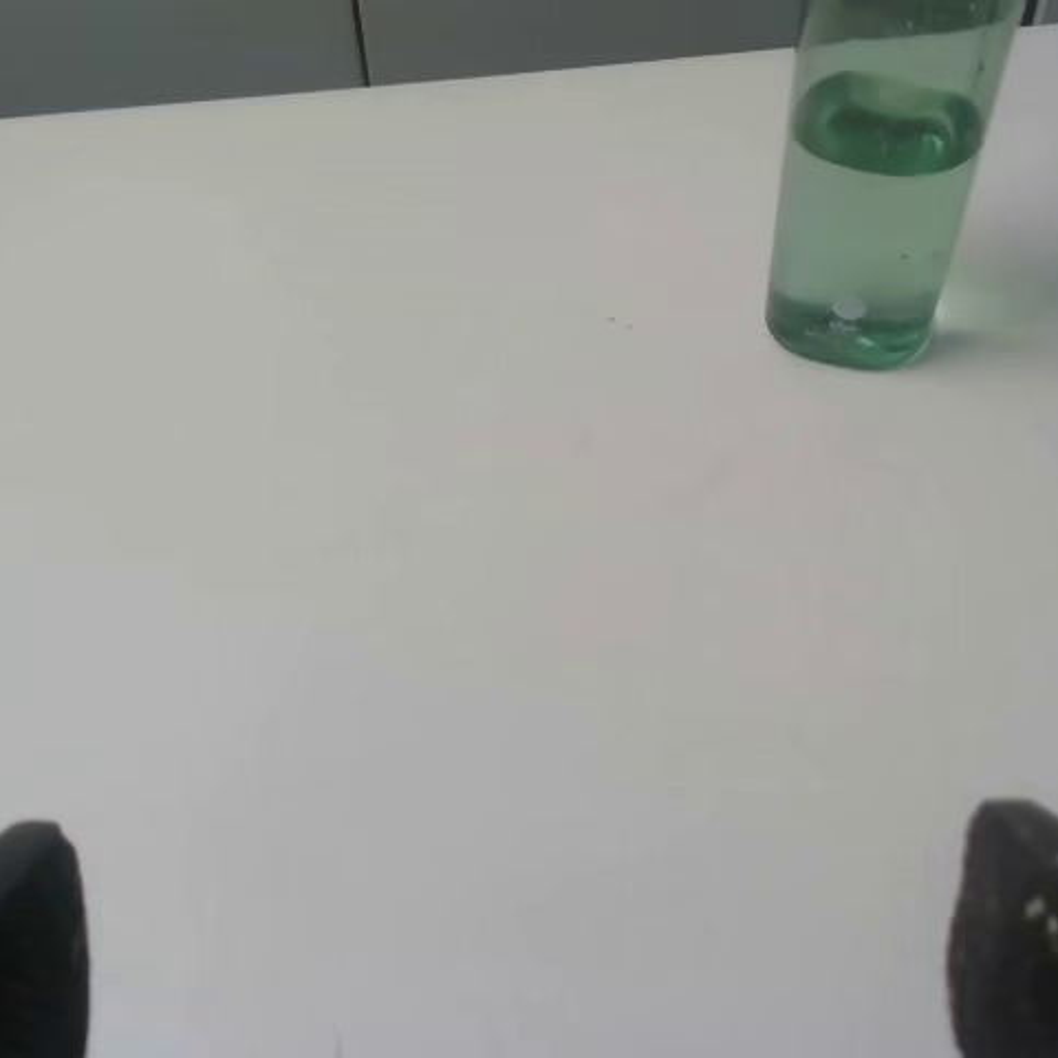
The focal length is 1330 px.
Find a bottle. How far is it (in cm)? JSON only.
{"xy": [876, 188], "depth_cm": 46.7}
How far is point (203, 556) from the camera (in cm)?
48.2
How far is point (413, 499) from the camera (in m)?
0.496
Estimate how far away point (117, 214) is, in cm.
59.9
